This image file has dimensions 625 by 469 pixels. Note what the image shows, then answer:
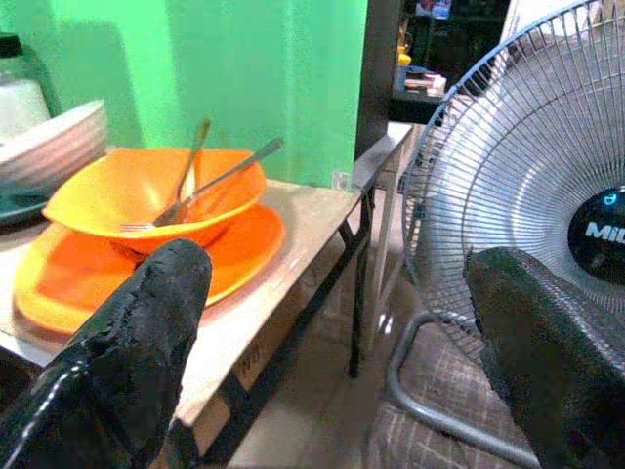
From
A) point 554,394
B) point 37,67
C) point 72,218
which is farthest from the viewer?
point 37,67

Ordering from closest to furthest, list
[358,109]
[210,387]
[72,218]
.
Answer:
[210,387] → [72,218] → [358,109]

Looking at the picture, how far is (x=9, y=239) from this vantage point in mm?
377

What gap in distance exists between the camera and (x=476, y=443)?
0.47 metres

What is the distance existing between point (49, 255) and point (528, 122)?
0.45 meters

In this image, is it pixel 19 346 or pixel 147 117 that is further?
pixel 147 117

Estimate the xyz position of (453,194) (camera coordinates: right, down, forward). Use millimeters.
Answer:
(154, -38, 432)

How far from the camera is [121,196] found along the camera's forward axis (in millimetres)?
394

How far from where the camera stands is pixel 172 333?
0.08m

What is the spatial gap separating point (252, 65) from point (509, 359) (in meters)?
0.46

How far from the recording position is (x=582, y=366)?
0.198 ft

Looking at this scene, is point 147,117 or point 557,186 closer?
point 557,186

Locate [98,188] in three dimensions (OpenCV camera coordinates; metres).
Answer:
(-0.206, -0.040, 0.378)

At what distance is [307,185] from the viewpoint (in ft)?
1.65

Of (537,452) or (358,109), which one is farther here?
(358,109)

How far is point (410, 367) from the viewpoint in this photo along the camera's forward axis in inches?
22.93

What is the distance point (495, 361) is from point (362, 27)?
0.39m

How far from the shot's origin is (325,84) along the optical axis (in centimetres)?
43.7

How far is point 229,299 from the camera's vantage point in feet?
1.01

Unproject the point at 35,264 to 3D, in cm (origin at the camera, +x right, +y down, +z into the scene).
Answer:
(-22.8, 2.9, 32.3)

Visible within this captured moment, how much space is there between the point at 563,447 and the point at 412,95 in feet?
2.40

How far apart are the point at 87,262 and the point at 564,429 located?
1.201 feet

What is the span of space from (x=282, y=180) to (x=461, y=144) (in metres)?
0.22
